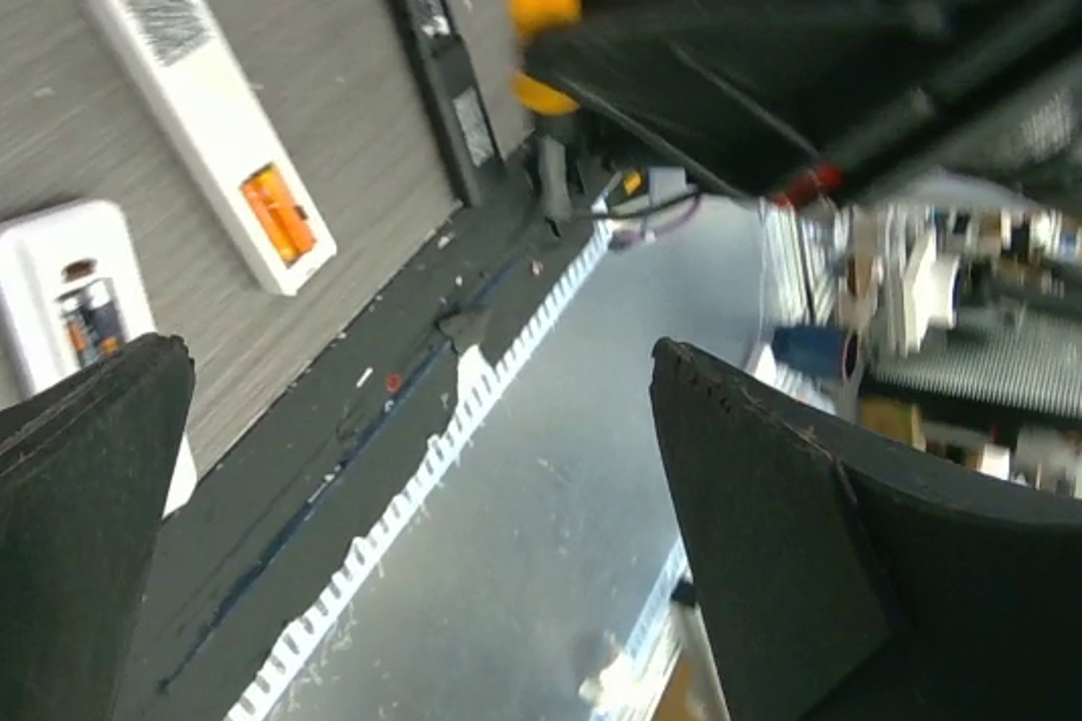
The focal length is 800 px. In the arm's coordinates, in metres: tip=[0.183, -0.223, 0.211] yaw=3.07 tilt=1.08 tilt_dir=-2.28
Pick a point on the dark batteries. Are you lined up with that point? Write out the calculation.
Dark batteries: pixel (90, 321)
Where the gripper would land if lowered straight down: (22, 272)
Error right in the picture: about 0.024 m
Error up in the picture: about -0.020 m
Picture right, in the arm's axes = (cos(yaw), sin(yaw)) = (cos(3.07), sin(3.07)) = (-0.997, 0.072)
Picture up, in the arm's axes = (-sin(yaw), cos(yaw)) = (-0.072, -0.997)
Move = error right * picture right + error up * picture up = 0.024 * (-0.997, 0.072) + (-0.020) * (-0.072, -0.997) = (-0.022, 0.022) m
Target = tip + move = (0.183, -0.223) + (-0.022, 0.022) = (0.161, -0.201) m
Distance to move = sqrt((-0.022)^2 + 0.022^2) = 0.031 m
Lined up (within 0.02 m)? 0.031 >= 0.02, so no
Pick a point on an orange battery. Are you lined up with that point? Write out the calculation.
Orange battery: pixel (278, 209)
Where the gripper would land if lowered straight down: (22, 272)
Error right in the picture: about 0.108 m
Error up in the picture: about 0.018 m
Picture right, in the arm's axes = (cos(yaw), sin(yaw)) = (cos(3.07), sin(3.07)) = (-0.997, 0.072)
Picture up, in the arm's axes = (-sin(yaw), cos(yaw)) = (-0.072, -0.997)
Move = error right * picture right + error up * picture up = 0.108 * (-0.997, 0.072) + 0.018 * (-0.072, -0.997) = (-0.109, -0.010) m
Target = tip + move = (0.183, -0.223) + (-0.109, -0.010) = (0.074, -0.233) m
Distance to move = sqrt((-0.109)^2 + (-0.010)^2) = 0.109 m
Lined up (within 0.02 m)? 0.109 >= 0.02, so no
